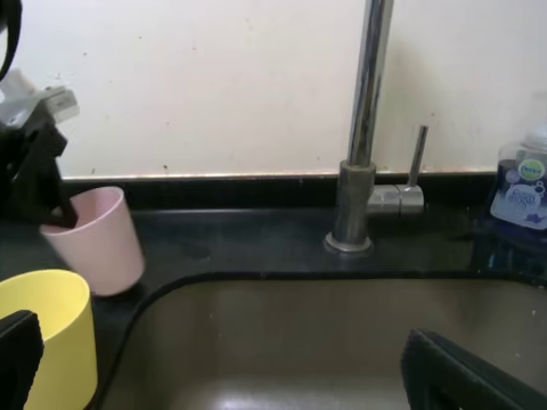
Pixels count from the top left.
(1) Which direction, right or left, would the faucet need to go to end up on the other side of the pink cup as seen by the camera?
Solution: left
(2) Which way should I slide the picture under the crop box to centre the faucet, left or right?
Solution: left
(3) In the camera image, which side of the pink cup, right or left, is the one nearer the gripper?
Solution: right
